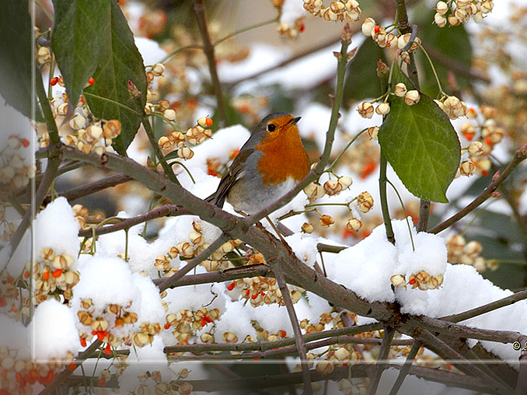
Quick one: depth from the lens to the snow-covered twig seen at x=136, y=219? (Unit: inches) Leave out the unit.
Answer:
34.5
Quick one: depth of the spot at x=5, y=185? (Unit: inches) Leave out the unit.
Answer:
34.6
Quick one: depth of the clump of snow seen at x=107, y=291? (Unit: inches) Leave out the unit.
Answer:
31.9
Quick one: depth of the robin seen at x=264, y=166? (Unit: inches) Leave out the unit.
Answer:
43.8
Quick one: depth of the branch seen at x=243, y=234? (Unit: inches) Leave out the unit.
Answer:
34.8
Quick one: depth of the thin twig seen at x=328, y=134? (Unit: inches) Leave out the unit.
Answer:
30.9
